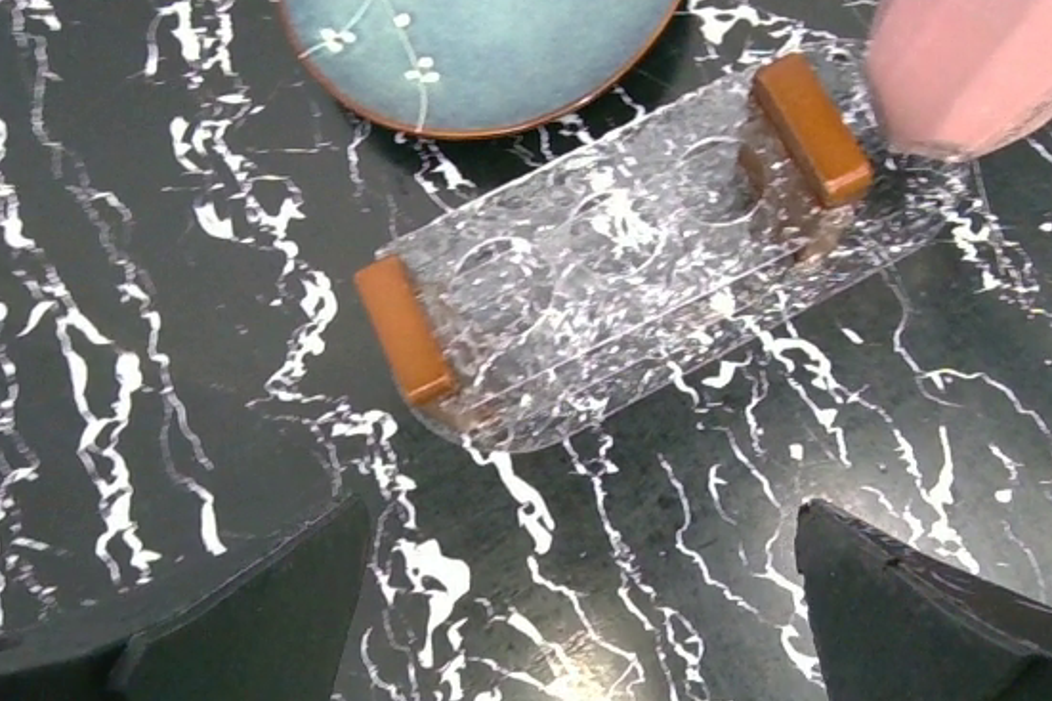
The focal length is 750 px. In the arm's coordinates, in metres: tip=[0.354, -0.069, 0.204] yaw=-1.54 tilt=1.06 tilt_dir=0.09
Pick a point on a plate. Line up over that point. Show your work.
Plate: pixel (438, 46)
Where the gripper would land: (629, 546)
Gap right in the image ≈ -0.095 m
Gap up in the image ≈ 0.251 m
Image right, in the arm's axes = (cos(yaw), sin(yaw)) = (cos(-1.54), sin(-1.54)) = (0.031, -1.000)
Image up, in the arm's axes = (-sin(yaw), cos(yaw)) = (1.000, 0.031)
Move = gap right × image right + gap up × image up = -0.095 × (0.031, -1.000) + 0.251 × (1.000, 0.031) = (0.248, 0.103) m
New position = tip + move = (0.354, -0.069) + (0.248, 0.103) = (0.602, 0.034) m
Length of the move = √(0.248² + 0.103²) = 0.269 m
Lined up already (within 0.02 m)? 0.269 ≥ 0.02, so no
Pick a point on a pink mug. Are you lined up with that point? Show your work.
Pink mug: pixel (986, 42)
Where the gripper would land: (629, 546)
Gap right in the image ≈ 0.119 m
Gap up in the image ≈ 0.151 m
Image right, in the arm's axes = (cos(yaw), sin(yaw)) = (cos(-1.54), sin(-1.54)) = (0.031, -1.000)
Image up, in the arm's axes = (-sin(yaw), cos(yaw)) = (1.000, 0.031)
Move = gap right × image right + gap up × image up = 0.119 × (0.031, -1.000) + 0.151 × (1.000, 0.031) = (0.155, -0.114) m
New position = tip + move = (0.354, -0.069) + (0.155, -0.114) = (0.509, -0.183) m
Length of the move = √(0.155² + (-0.114)²) = 0.192 m
Lined up (within 0.02 m)? 0.192 ≥ 0.02, so no
